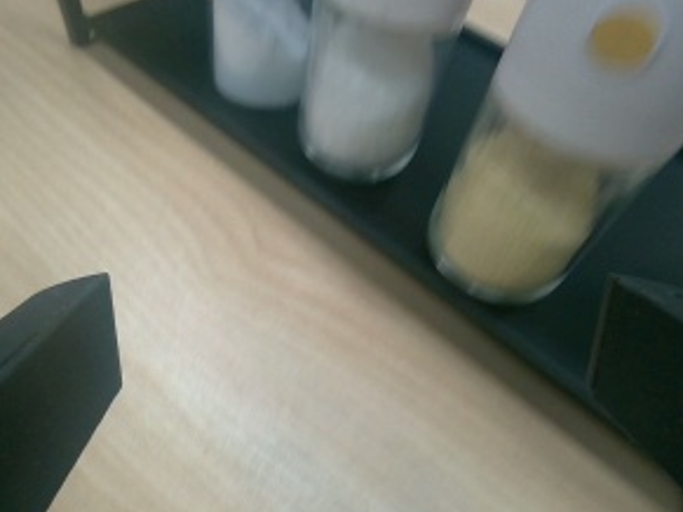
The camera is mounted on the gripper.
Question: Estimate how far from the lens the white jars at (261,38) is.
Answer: about 23.8 centimeters

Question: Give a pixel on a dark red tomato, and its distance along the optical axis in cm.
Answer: dark red tomato not found

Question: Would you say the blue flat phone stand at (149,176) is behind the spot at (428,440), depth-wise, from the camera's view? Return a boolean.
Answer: not in view

